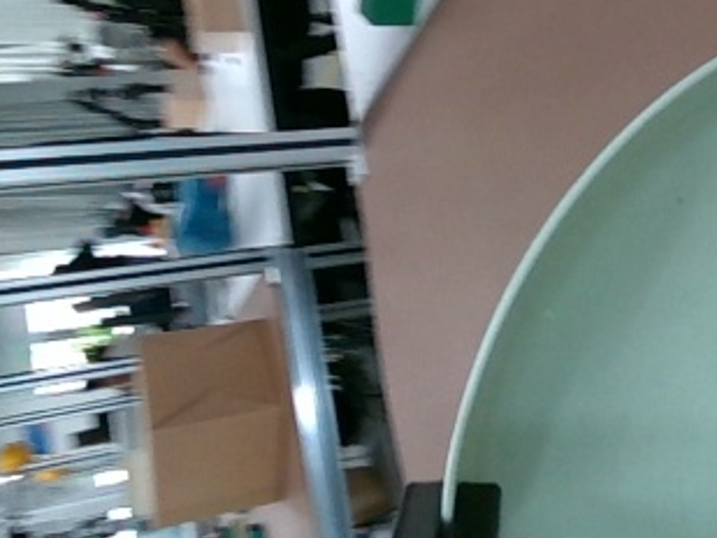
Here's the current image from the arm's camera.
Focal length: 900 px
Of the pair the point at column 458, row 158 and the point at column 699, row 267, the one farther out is the point at column 458, row 158.
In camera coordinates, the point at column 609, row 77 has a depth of 0.549m.
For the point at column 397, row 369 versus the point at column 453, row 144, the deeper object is the point at column 397, row 369.
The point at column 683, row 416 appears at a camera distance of 0.169m.
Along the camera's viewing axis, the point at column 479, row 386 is 0.153m out.
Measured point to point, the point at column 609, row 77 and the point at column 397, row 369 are 0.570m apart.
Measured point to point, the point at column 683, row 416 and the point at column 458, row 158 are 0.650m apart.
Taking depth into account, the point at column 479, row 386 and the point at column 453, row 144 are 0.677m apart.
